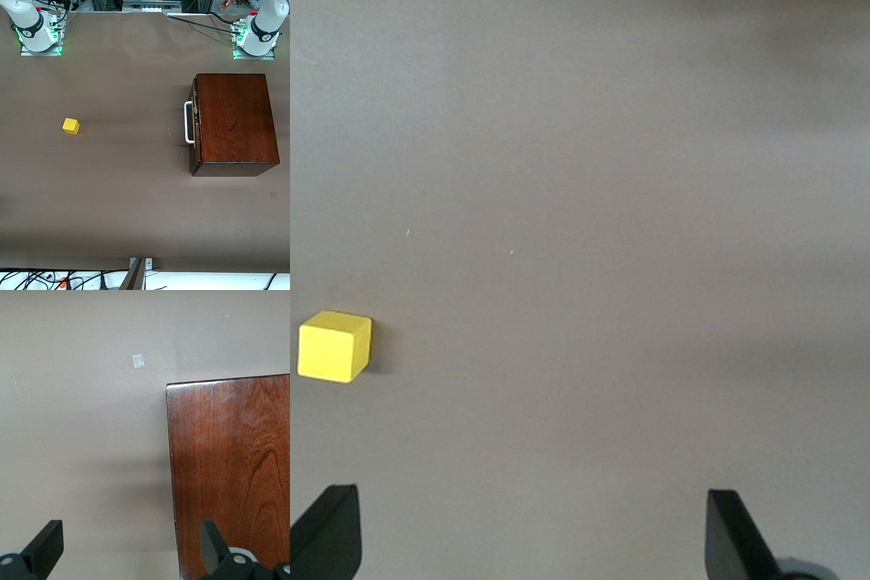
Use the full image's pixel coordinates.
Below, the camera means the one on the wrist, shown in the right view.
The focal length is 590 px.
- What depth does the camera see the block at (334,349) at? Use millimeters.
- 530 mm
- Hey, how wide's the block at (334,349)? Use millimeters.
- 65 mm
